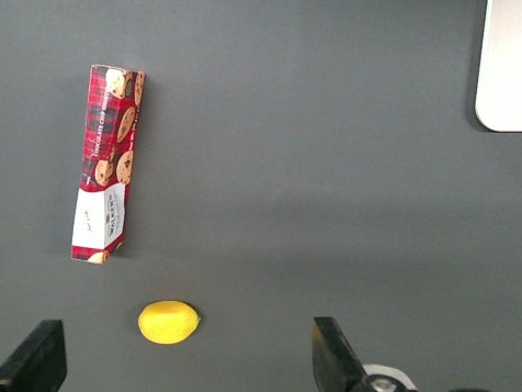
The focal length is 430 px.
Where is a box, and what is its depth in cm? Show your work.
Location: (115, 92)
Opposite edges: (93, 261), (118, 68)
Span in the image = sqrt((118 - 93)**2 + (261 - 68)**2) = 195 px
Actual span ~ 22.2 cm
Depth = focal length * actual span / span in the image = 430 * 22.2 / 195 = 49.0 cm
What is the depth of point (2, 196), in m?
0.560
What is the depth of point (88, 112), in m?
0.480
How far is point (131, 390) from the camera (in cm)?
62.5
